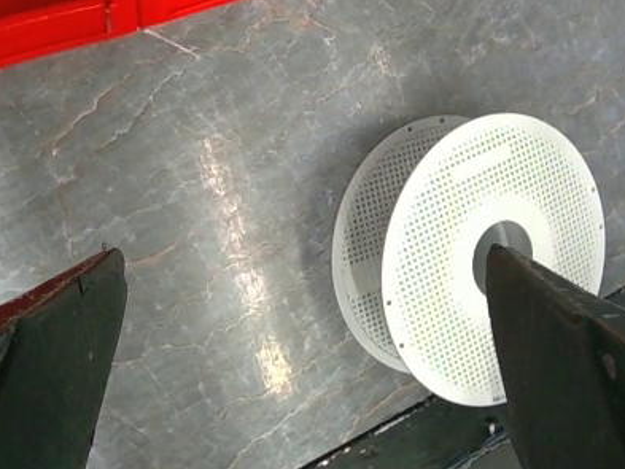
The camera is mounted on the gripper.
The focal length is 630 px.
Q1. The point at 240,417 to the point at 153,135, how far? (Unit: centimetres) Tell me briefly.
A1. 19.5 centimetres

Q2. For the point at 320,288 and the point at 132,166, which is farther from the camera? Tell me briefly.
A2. The point at 320,288.

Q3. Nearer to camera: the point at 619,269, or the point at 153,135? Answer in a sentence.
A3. The point at 153,135 is the nearer one.

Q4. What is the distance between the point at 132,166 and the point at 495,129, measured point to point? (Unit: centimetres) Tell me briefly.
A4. Roughly 23.2 centimetres in a straight line.

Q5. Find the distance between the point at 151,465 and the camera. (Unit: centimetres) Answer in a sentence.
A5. I'd say 40.3 centimetres.

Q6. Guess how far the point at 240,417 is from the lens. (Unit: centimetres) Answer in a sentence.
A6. I'd estimate 42.7 centimetres.

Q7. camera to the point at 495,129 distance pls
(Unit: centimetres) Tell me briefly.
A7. Roughly 40.6 centimetres from the viewpoint.

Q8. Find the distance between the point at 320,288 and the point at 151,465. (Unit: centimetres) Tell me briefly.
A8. About 15.5 centimetres, straight-line.

